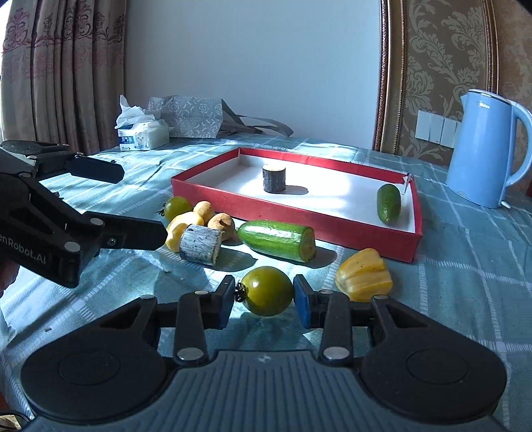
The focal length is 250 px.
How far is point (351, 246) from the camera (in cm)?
23.8
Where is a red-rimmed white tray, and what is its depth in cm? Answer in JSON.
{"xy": [331, 197], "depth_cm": 34.6}
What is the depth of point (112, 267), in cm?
20.9
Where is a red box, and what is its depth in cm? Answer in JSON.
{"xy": [392, 243], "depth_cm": 21.6}
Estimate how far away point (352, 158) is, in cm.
54.7
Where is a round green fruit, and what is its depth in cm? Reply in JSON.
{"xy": [266, 288], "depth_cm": 12.6}
